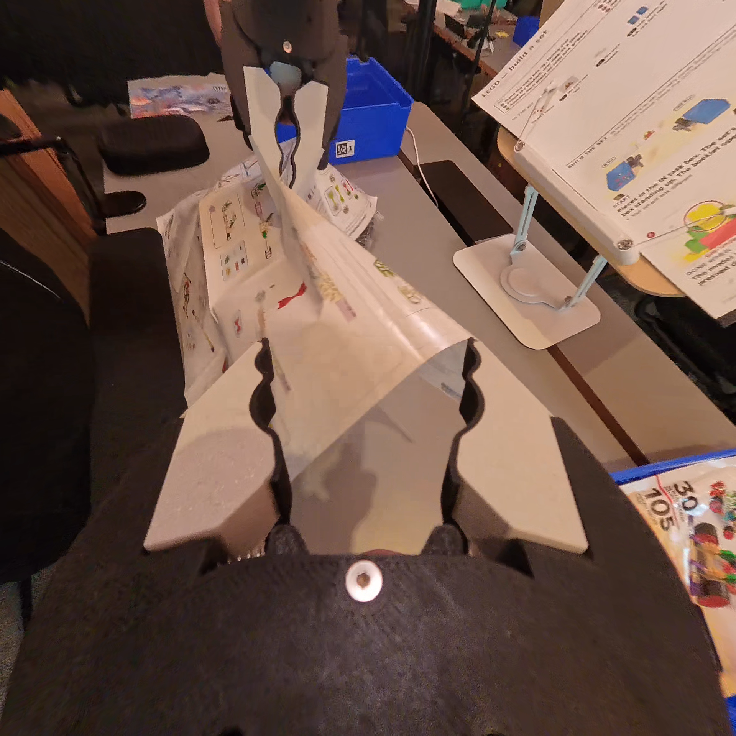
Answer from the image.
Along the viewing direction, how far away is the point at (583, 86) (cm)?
37.7 centimetres
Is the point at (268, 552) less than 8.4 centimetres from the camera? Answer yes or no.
yes
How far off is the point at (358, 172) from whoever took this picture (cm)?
65.0 centimetres
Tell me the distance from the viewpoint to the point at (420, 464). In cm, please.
37.2 centimetres
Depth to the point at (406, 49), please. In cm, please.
224.5 centimetres
